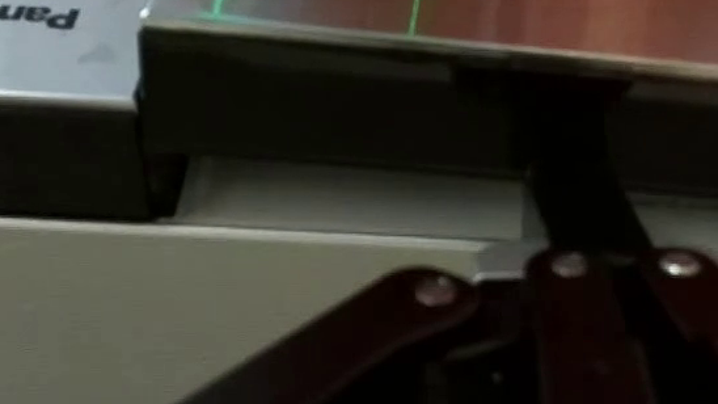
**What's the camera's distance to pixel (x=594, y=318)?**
11.3cm

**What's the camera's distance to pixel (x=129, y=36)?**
17.7cm

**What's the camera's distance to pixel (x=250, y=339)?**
21.1cm

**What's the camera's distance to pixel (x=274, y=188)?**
19.2cm

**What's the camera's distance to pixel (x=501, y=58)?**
15.7cm

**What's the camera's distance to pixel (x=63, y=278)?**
19.7cm

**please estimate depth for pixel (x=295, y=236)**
18.6cm

